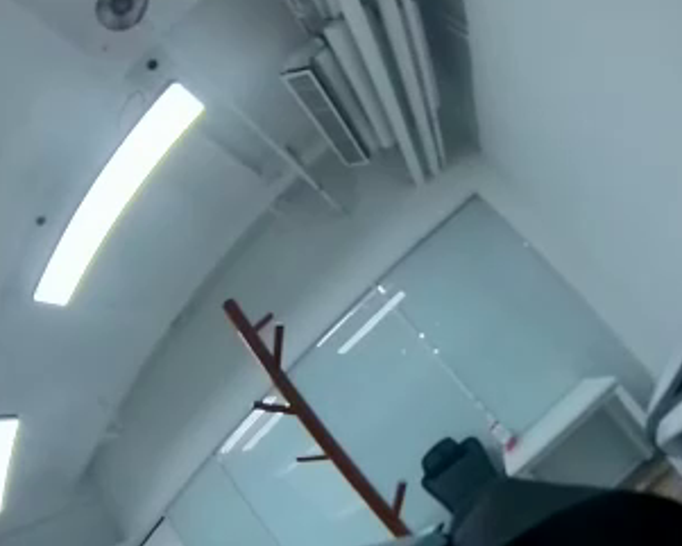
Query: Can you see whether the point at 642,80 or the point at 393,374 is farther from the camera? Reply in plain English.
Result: The point at 393,374 is more distant.
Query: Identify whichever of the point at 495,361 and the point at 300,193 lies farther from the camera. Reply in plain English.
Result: The point at 300,193 is the more distant one.
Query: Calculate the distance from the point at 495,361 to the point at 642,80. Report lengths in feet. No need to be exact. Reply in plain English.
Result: About 6 feet apart.
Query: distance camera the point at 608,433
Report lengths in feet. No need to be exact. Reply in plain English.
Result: The depth is 6 feet.
